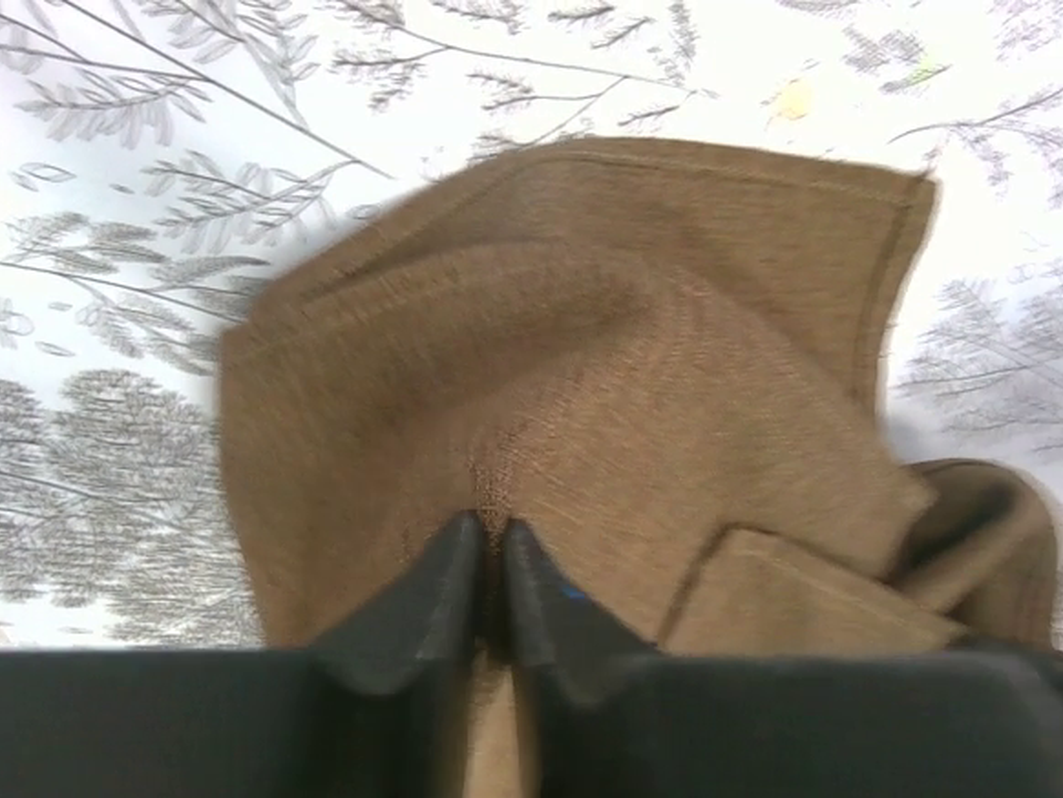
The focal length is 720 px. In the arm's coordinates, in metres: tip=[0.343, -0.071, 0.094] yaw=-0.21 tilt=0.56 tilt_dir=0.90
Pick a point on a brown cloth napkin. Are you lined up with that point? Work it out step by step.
Brown cloth napkin: pixel (607, 342)
Where the gripper would land: (490, 531)
Offset right in the picture ≈ 0.035 m
Offset up in the picture ≈ 0.031 m
Picture right, in the arm's axes = (cos(yaw), sin(yaw)) = (cos(-0.21), sin(-0.21)) = (0.978, -0.208)
Picture up, in the arm's axes = (-sin(yaw), cos(yaw)) = (0.208, 0.978)
Move = offset right × picture right + offset up × picture up = 0.035 × (0.978, -0.208) + 0.031 × (0.208, 0.978) = (0.041, 0.023) m
Goal = tip + move = (0.343, -0.071) + (0.041, 0.023) = (0.384, -0.048) m
Length of the move = √(0.041² + 0.023²) = 0.047 m
Lined up (within 0.02 m)? 0.047 ≥ 0.02, so no
